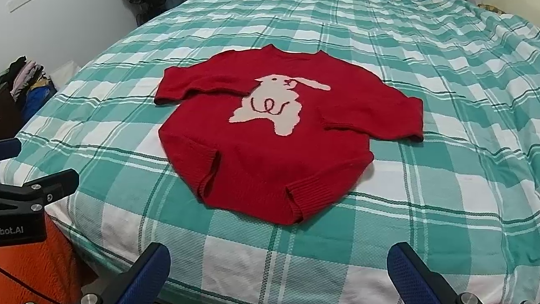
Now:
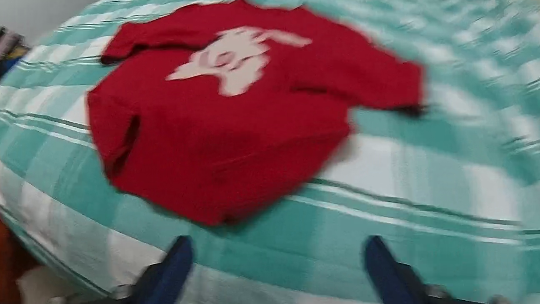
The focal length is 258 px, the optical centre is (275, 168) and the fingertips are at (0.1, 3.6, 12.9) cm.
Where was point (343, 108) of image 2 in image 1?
[365, 141]
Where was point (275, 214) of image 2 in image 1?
[326, 215]
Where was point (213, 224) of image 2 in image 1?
[289, 224]
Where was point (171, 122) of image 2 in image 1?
[245, 157]
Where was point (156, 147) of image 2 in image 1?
[239, 175]
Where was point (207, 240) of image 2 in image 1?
[282, 235]
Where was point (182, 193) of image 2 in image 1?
[264, 205]
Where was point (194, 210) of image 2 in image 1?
[275, 216]
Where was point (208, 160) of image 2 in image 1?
[279, 182]
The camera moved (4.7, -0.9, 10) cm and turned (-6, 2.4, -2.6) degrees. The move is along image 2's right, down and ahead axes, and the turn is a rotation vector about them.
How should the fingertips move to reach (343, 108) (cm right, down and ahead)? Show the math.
Match in image 1: (365, 141)
Lens distortion: too large to triangulate
Depth ≈ 27.0 cm
Right of the camera ≈ 7.6 cm
Down from the camera ≈ -6.6 cm
Offset = (right, down, depth) - fingertips = (7.6, -6.6, 27.0) - (0.1, 3.6, 12.9) = (7.5, -10.2, 14.1) cm
If I closed now, would that point be between the fingertips? no
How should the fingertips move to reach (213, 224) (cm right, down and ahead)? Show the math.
Match in image 1: (289, 224)
Lens distortion: small
With the camera's turn undone = (289, 224) rotated by (6, -2.4, 2.6) degrees = (276, 197)
Parallax in x = 276 - 213 = 63 px
Pixels from centre = 276 - 275 = 1 px
Depth = (focal length × move right - pixels from centre × move ahead) / parallax = (258 × 4.7 - 1 × 10) / 63 = (1212.6 - 10) / 63 = 1202.6 / 63 = 19.1 cm
Right of the camera ≈ -4.7 cm
Down from the camera ≈ 4.2 cm
Offset = (right, down, depth) - fingertips = (-4.7, 4.2, 19.1) - (0.1, 3.6, 12.9) = (-4.8, 0.6, 6.2) cm
If I closed now, would that point be between the fingertips? no
